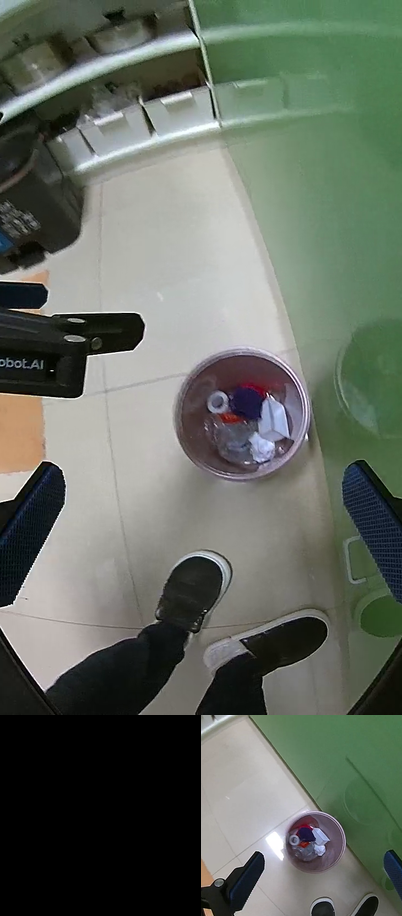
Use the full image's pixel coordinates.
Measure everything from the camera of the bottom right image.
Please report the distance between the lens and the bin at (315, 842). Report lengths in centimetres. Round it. 61
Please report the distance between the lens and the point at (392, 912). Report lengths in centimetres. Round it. 59
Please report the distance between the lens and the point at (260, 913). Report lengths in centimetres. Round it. 57
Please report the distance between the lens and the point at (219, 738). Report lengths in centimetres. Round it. 74
